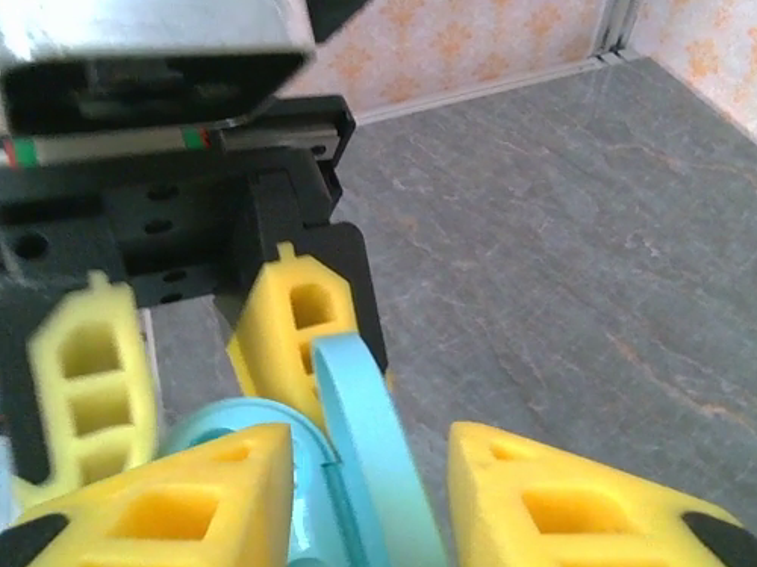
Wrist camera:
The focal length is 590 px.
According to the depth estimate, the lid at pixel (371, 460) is 9.1 cm from the camera.
